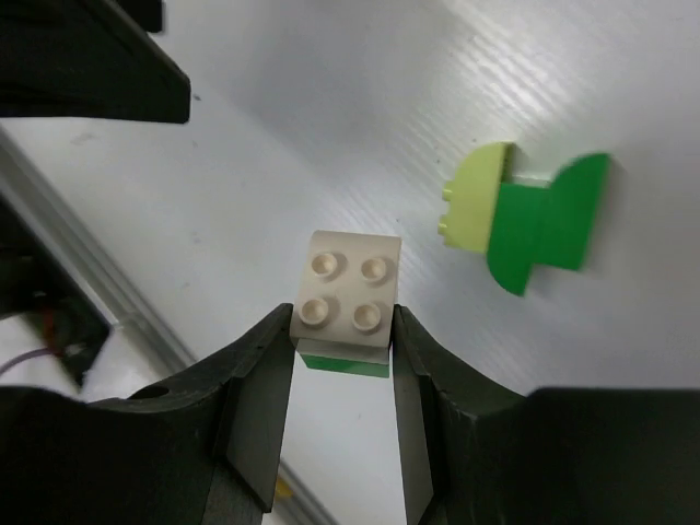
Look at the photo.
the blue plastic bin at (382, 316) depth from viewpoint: blue plastic bin not found
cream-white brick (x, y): (348, 287)
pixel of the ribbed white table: (329, 109)
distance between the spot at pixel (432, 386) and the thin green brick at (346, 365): 2.8 inches
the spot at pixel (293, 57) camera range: 9.1 inches
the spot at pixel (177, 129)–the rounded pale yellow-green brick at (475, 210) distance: 8.1 inches
